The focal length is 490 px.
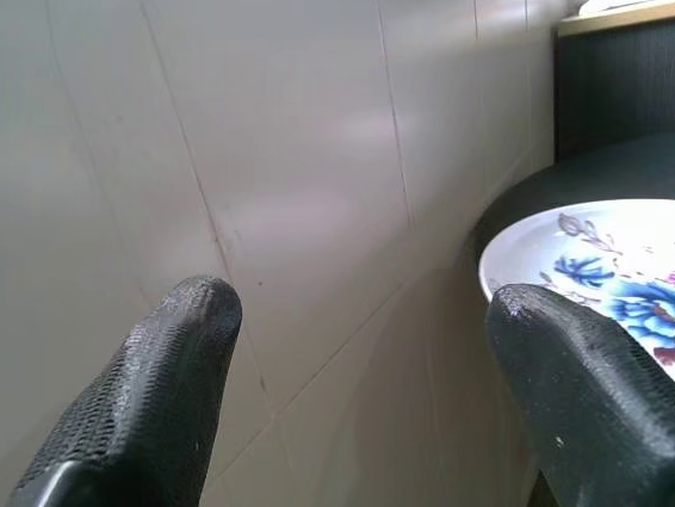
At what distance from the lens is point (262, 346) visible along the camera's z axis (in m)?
0.299

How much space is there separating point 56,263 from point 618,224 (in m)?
0.402

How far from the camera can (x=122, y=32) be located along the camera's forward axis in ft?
0.656

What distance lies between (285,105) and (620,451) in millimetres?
261

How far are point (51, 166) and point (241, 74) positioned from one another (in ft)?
0.367

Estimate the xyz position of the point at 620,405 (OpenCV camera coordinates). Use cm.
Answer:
(3.7, 2.0, 6.3)

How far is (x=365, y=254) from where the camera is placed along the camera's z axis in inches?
15.18

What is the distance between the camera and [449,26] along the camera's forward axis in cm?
45.7

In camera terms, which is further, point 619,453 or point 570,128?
point 570,128

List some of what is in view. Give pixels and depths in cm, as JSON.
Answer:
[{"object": "plate", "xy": [618, 285], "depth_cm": 35.2}, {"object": "grey wall", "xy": [305, 142], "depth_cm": 30.7}]

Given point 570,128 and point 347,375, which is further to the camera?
point 570,128

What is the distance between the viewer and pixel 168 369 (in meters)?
0.068

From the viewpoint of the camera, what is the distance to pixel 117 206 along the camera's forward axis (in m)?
0.208

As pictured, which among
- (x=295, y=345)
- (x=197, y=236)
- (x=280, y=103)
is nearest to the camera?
(x=197, y=236)

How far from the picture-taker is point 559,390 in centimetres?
7.5

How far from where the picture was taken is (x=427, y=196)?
461mm

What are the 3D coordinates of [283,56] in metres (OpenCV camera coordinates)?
(-0.032, -0.115, 0.280)

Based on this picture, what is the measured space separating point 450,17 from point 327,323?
12.48 inches
